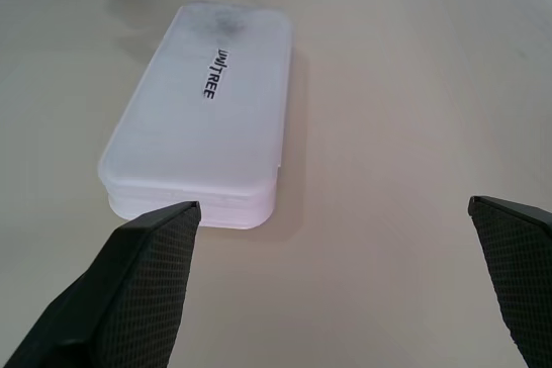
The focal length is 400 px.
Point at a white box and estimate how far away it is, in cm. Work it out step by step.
Location: (225, 108)
Edge pixels: (128, 106), (283, 122)
Apparent size = √((283 − 128)² + (122 − 106)²) = 156 px
Real size ≈ 7.4 cm
Distance from the camera = focal length × real size ÷ apparent size = 400 × 7.4 ÷ 156 = 19.0 cm
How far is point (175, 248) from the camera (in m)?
0.084
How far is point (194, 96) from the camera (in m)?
0.201
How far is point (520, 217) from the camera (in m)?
0.080
